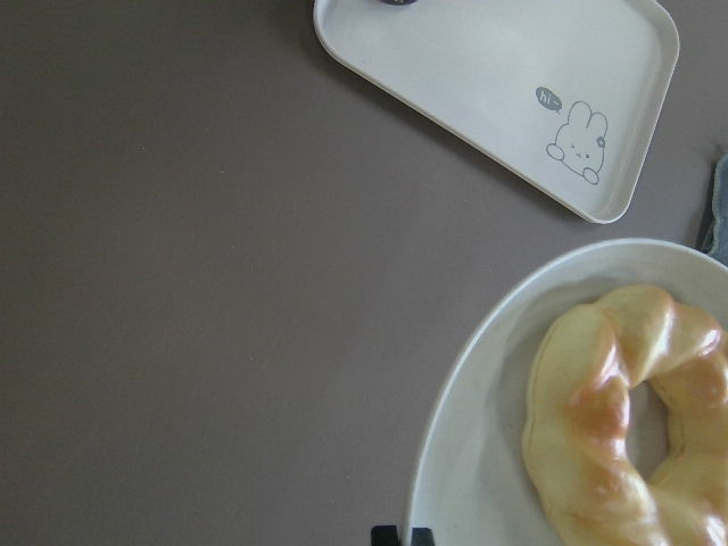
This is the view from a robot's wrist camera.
**Question:** Find the distance between the spot at (488,438) and the camera.
A) 8 cm
B) 38 cm
C) 17 cm
D) 82 cm
**Answer:** C

**Question:** What is the depth value of the spot at (402,124)?
A) 8 cm
B) 14 cm
C) 23 cm
D) 39 cm
**Answer:** D

**Question:** how far away is the spot at (328,71) from the camera in this shot
A) 81 cm
B) 25 cm
C) 37 cm
D) 55 cm
**Answer:** C

**Question:** For the spot at (374,353) and the spot at (602,366), which is farther from the camera?
A) the spot at (374,353)
B) the spot at (602,366)
**Answer:** A

**Question:** Which object, the spot at (131,93) or the spot at (498,413), has more distance to the camera?
A) the spot at (131,93)
B) the spot at (498,413)
**Answer:** A

**Question:** What's the length of the vector from the spot at (488,438) to the spot at (374,353)?
A) 44 cm
B) 21 cm
C) 202 cm
D) 94 cm
**Answer:** B

**Question:** Based on this photo, what's the distance between the spot at (602,366) and the spot at (498,413)?
A) 7 cm
B) 12 cm
C) 20 cm
D) 4 cm
**Answer:** D

**Question:** Report the point-to-point distance between the spot at (402,124) and the spot at (328,71).
A) 7 cm
B) 9 cm
**Answer:** A

